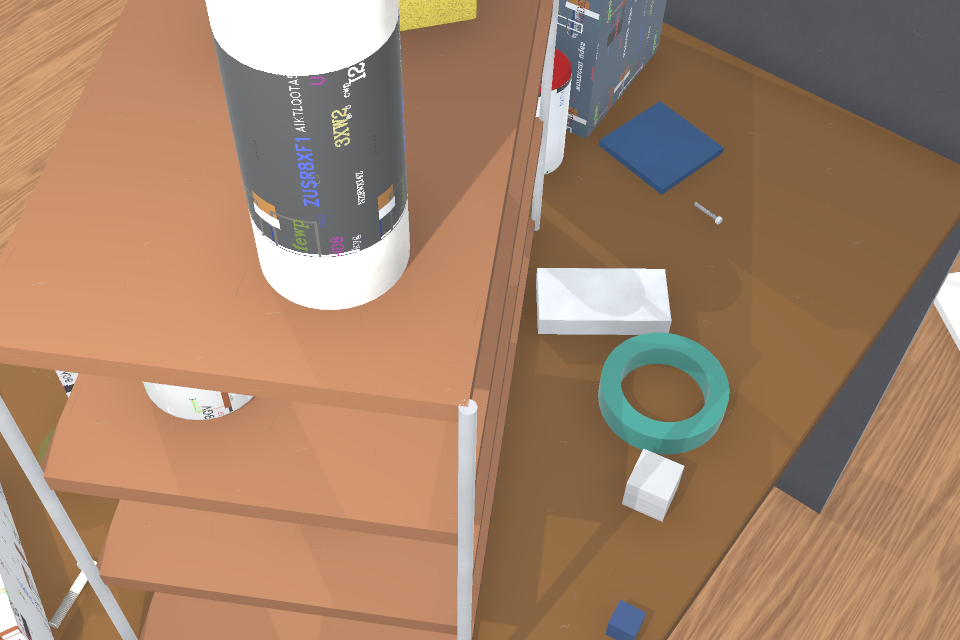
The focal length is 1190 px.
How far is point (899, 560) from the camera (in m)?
1.735
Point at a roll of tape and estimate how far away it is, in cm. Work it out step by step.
Location: (652, 429)
Endpoints: (601, 377), (725, 408)
Apparent size = √((725 - 601)² + (408 - 377)²) = 128 px
True size ≈ 10.8 cm
Depth = focal length · true size / apparent size = 1190 · 10.8 / 128 = 100.4 cm
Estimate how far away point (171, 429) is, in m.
0.689
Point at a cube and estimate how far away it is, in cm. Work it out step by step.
Location: (652, 484)
Endpoints: (640, 511), (664, 457)
Apparent size = √((664 - 640)² + (511 - 457)²) = 59 px
True size ≈ 4.8 cm
Depth = focal length · true size / apparent size = 1190 · 4.8 / 59 = 96.8 cm
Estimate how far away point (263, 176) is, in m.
0.513
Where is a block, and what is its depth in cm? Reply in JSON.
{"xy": [625, 622], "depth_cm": 89.0}
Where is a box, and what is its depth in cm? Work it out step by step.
Location: (602, 301)
Endpoints: (537, 301), (668, 301)
Apparent size = 668 - 537 = 131 px
True size ≈ 11.8 cm
Depth = focal length · true size / apparent size = 1190 · 11.8 / 131 = 107.2 cm
